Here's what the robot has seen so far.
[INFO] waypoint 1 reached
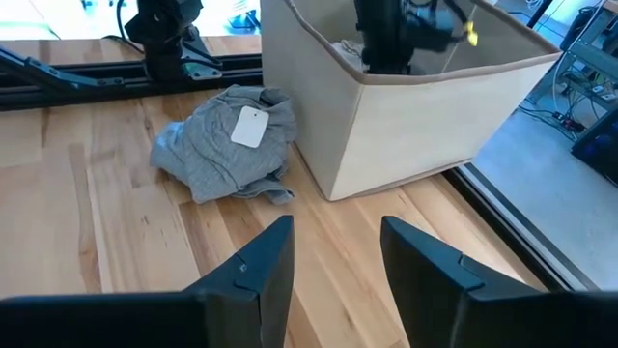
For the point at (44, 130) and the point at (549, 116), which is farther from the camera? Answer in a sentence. In terms of distance to the camera, between the point at (44, 130) and the point at (549, 116) the larger belongs to the point at (549, 116).
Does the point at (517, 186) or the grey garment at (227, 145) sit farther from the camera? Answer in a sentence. Ranking the point at (517, 186) and the grey garment at (227, 145) by depth, the farther comes out as the point at (517, 186).
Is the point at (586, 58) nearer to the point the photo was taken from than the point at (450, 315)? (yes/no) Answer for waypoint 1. no
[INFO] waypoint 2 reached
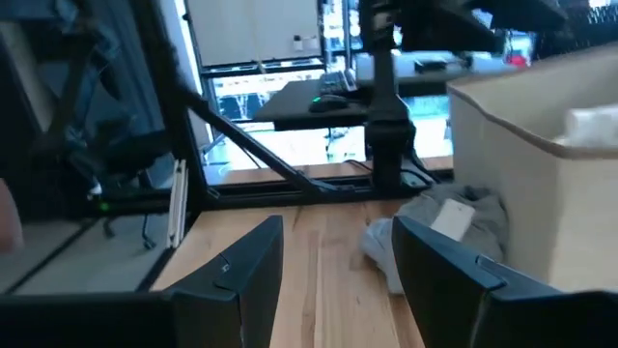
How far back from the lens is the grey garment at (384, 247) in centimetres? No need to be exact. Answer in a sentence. The grey garment at (384, 247) appears at a camera distance of 40 cm.
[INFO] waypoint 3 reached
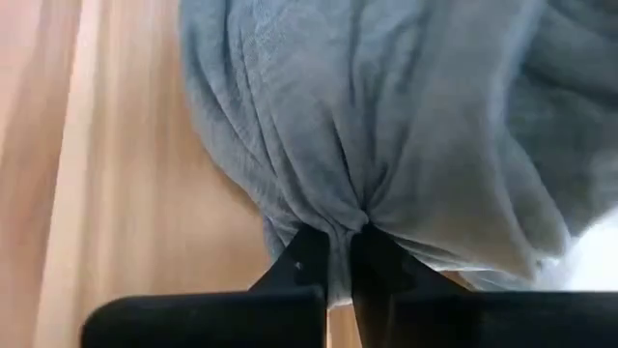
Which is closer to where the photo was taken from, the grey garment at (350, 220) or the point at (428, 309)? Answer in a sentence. The nearer to the camera, of the grey garment at (350, 220) and the point at (428, 309), is the point at (428, 309).
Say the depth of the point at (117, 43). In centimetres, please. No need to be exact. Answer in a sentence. The z-distance from the camera to the point at (117, 43) is 10 cm.
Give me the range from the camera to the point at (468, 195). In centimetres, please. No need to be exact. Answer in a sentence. In this image, the depth of the point at (468, 195) is roughly 10 cm.
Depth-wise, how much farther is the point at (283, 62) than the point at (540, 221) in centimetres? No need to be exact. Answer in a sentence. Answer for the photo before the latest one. With the point at (540, 221) set to zero depth, the point at (283, 62) sits at 261 cm.
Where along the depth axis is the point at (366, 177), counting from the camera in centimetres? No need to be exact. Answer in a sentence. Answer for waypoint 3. Looking through the camera, the point at (366, 177) is about 10 cm away.
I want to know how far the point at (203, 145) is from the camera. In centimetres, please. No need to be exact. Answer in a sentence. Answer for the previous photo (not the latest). The point at (203, 145) appears at a camera distance of 55 cm.
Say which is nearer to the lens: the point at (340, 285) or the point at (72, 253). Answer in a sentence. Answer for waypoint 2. Weighing the point at (340, 285) against the point at (72, 253) for camera distance, the nearer is the point at (340, 285).
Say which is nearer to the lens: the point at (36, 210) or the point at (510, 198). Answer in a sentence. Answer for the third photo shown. Of the point at (36, 210) and the point at (510, 198), the lower depth value goes to the point at (36, 210).
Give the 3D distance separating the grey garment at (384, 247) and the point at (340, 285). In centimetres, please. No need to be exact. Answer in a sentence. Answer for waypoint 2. Measured point to point, the grey garment at (384, 247) and the point at (340, 285) are 7 cm apart.
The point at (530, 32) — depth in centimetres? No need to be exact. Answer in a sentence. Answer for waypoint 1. Measured from the camera, the point at (530, 32) is 39 cm away.
